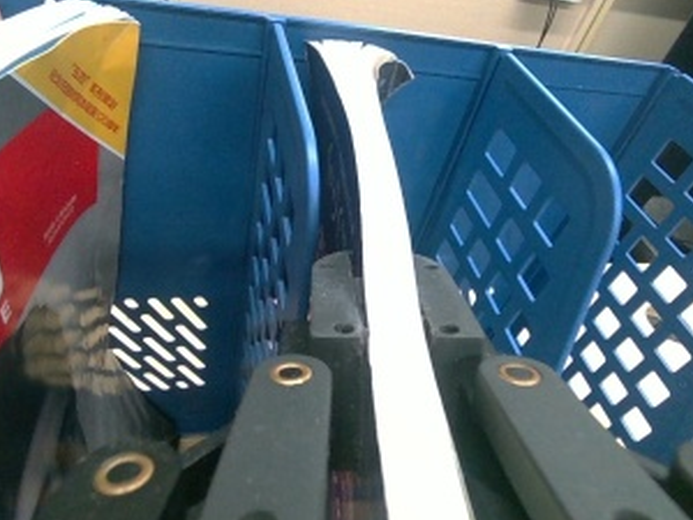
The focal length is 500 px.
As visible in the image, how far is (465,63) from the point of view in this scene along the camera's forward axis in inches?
7.24

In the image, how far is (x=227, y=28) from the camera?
0.508 feet

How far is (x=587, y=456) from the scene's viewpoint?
0.184 ft

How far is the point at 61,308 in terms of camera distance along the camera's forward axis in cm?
16.3

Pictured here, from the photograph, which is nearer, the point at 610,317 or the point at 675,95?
the point at 675,95

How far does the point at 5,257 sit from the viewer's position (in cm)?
11.9

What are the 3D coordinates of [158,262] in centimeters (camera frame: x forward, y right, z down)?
(21.6, -8.3, 0.1)

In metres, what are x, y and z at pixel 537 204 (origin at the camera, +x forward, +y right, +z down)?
(0.163, 0.061, -0.018)

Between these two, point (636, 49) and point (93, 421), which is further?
point (636, 49)

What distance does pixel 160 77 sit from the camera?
0.524 ft

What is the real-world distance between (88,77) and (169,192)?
0.198 ft

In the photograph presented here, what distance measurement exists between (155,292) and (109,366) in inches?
1.98

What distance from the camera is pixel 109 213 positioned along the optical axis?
0.18 meters

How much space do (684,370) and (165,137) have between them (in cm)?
21.9

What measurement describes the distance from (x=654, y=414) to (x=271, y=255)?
178 mm

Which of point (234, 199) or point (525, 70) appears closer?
point (525, 70)

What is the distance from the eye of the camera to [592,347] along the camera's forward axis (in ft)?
0.85
